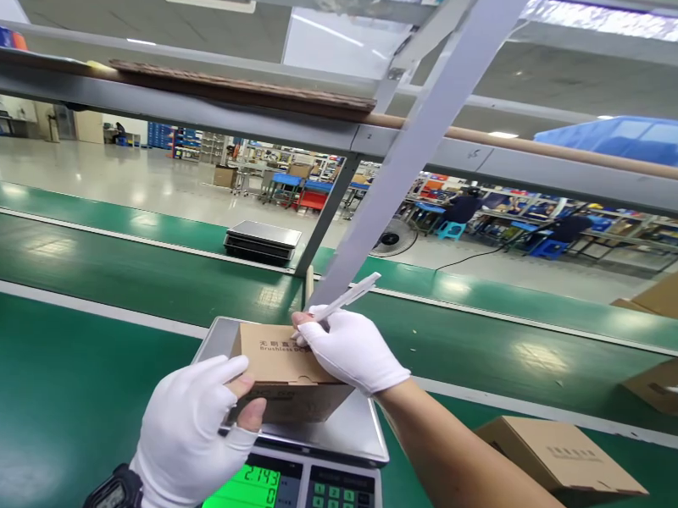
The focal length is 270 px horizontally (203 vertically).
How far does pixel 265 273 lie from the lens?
88.8 cm

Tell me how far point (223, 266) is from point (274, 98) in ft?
2.122

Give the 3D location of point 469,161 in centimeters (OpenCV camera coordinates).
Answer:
(15.3, -15.5, 40.3)

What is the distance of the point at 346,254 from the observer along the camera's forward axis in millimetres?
416

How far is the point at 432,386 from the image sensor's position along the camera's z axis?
2.151ft

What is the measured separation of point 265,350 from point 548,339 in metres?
1.105

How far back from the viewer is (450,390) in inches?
25.86

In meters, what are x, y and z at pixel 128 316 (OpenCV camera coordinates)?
(-0.466, 0.190, 0.487)

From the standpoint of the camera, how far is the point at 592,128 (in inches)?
19.33

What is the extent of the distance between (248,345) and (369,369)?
127 mm

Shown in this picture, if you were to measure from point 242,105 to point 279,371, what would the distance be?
1.376 feet

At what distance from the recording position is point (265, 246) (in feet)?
3.052

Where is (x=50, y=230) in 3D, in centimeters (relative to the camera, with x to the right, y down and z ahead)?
(-105.2, -11.9, 72.4)

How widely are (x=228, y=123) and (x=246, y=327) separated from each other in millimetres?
356

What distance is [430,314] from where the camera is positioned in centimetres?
100.1

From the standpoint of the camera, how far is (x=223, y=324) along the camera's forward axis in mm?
421

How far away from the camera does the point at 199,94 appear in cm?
31.0
